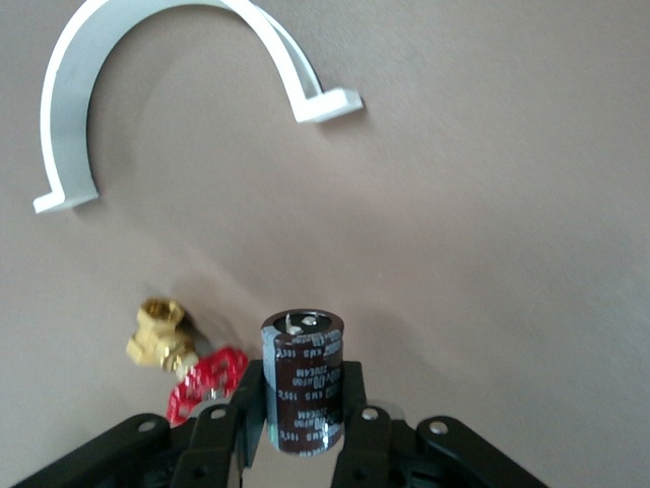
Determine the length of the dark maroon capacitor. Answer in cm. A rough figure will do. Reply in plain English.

The overall length of the dark maroon capacitor works out to 5 cm.

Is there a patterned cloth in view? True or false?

False.

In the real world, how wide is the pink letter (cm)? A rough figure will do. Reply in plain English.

This image doesn't seem to have a pink letter in it.

